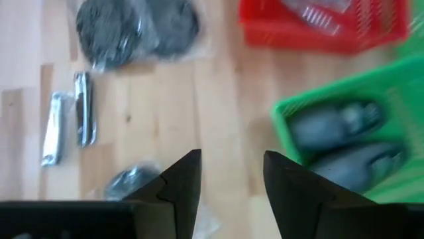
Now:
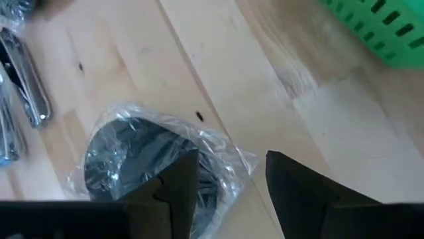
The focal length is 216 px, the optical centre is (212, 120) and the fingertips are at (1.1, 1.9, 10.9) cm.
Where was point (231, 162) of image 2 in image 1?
[204, 220]
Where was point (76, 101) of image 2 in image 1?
[116, 140]
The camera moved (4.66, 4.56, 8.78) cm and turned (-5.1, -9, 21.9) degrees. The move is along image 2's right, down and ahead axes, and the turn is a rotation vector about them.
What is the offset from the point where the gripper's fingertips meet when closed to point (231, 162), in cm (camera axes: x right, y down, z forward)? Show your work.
In image 1: (204, 220)
Lens distortion: small
With the camera's turn undone = (204, 220) rotated by (5.1, 9, -21.9) degrees = (271, 189)
Parallax in x = 271 − 231 = 40 px
Pixels from centre = 271 − 212 = 59 px
Depth = (focal length × move right − pixels from centre × move ahead) ÷ parallax = (216 × 4.66 − 59 × 8.78) ÷ 40 = (1006.56 − 518.02) ÷ 40 = 488.54 ÷ 40 = 12.2 cm
Right of the camera = (x − centre x) × depth ÷ focal length = (231 − 212) × 12.2 ÷ 216 = 1.1 cm
Down from the camera = (y − centre y) × depth ÷ focal length = (162 − 120) × 12.2 ÷ 216 = 2.4 cm
From the fingertips = (right, down, depth) − fingertips = (1.1, 2.4, 12.2) − (1.1, 1.9, 10.9) = (0.0, 0.5, 1.3) cm
Between the fingers? maybe
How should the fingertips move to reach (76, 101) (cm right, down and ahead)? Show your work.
In image 1: (116, 140)
Lens distortion: small
With the camera's turn undone = (116, 140) rotated by (5.1, 9, -21.9) degrees = (164, 147)
Parallax in x = 164 − 76 = 88 px
Pixels from centre = 164 − 212 = -48 px
Depth = (focal length × move right − pixels from centre × move ahead) ÷ parallax = (216 × 4.66 − (-48) × 8.78) ÷ 88 = (1006.56 − (-421.44)) ÷ 88 = 1428 ÷ 88 = 16.2 cm
Right of the camera = (x − centre x) × depth ÷ focal length = (76 − 212) × 16.2 ÷ 216 = -10.2 cm
Down from the camera = (y − centre y) × depth ÷ focal length = (101 − 120) × 16.2 ÷ 216 = -1.4 cm
From the fingertips = (right, down, depth) − fingertips = (-10.2, -1.4, 16.2) − (1.1, 1.9, 10.9) = (-11.3, -3.3, 5.3) cm
Between the fingers? no
